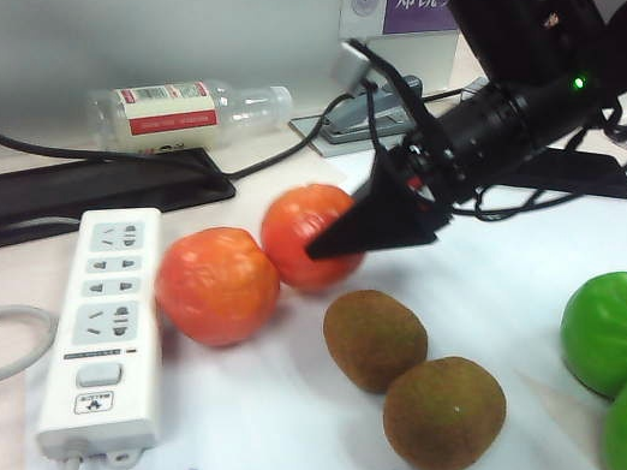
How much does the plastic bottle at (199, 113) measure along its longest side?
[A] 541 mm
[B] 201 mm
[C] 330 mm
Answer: [B] 201 mm
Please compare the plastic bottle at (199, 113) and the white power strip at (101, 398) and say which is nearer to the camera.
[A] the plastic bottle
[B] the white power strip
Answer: [B] the white power strip
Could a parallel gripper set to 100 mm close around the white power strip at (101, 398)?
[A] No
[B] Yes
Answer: [B] Yes
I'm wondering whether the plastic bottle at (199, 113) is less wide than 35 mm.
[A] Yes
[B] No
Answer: [B] No
